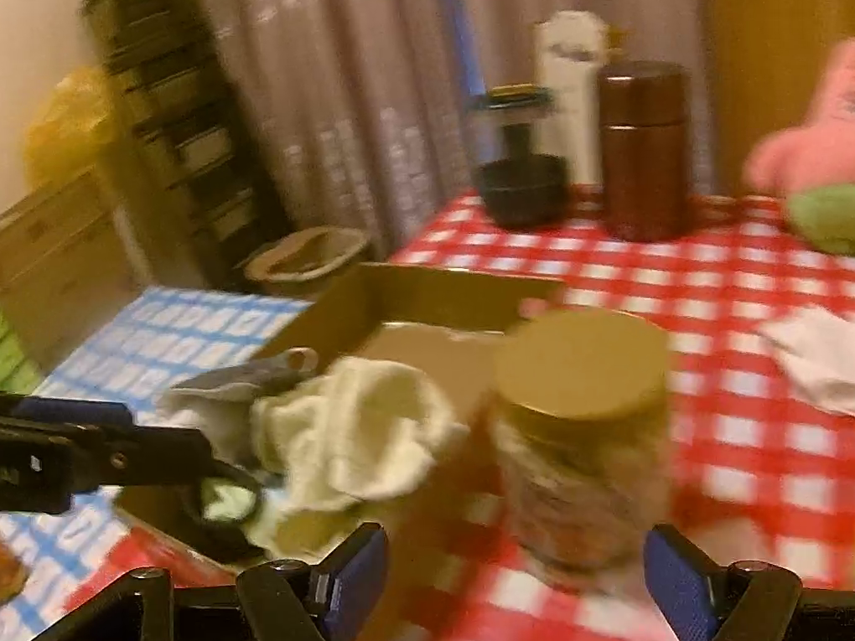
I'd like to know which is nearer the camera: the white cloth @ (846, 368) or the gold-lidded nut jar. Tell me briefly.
The gold-lidded nut jar sits closer.

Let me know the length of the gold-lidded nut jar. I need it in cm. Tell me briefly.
Around 14.9 centimetres, longest side.

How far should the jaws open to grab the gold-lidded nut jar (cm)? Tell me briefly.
My estimate is 8.4 centimetres.

